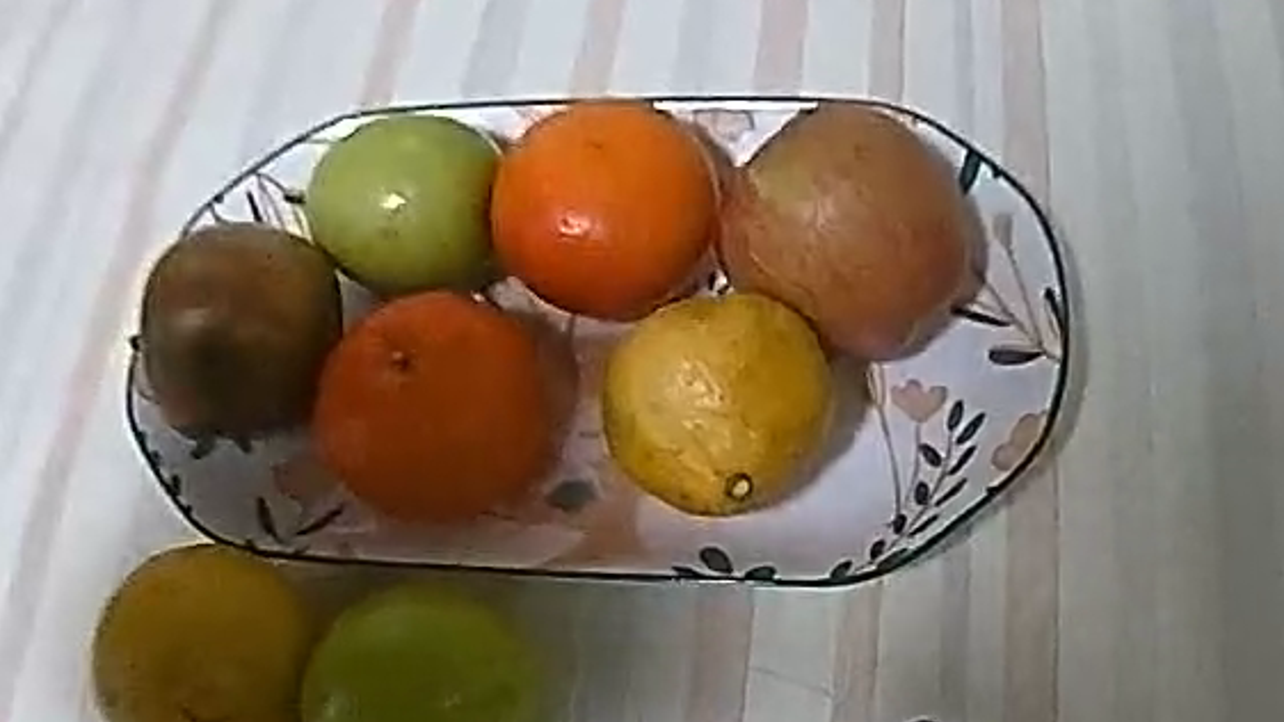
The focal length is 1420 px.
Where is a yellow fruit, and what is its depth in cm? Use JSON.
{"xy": [713, 389], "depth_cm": 34.0}
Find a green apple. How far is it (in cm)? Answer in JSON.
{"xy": [423, 688], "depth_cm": 33.6}
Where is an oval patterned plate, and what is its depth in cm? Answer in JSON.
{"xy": [956, 419], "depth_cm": 38.4}
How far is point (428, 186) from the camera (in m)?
0.391
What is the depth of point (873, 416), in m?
0.393
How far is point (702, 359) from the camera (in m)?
0.342
